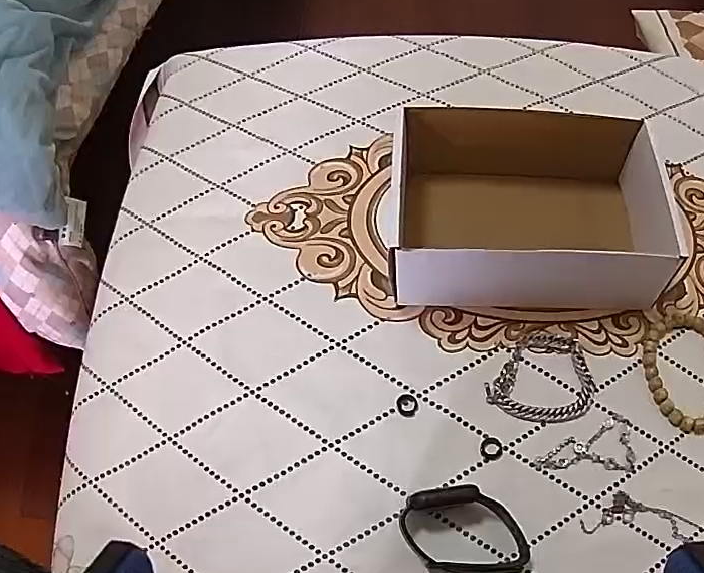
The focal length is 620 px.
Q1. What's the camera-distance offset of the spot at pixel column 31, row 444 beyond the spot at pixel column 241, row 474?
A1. 51.6 cm.

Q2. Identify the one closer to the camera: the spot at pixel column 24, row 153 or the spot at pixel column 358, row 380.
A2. The spot at pixel column 358, row 380.

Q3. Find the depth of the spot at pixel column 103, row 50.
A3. 64.1 cm.

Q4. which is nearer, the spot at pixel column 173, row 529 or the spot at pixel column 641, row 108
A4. The spot at pixel column 173, row 529.

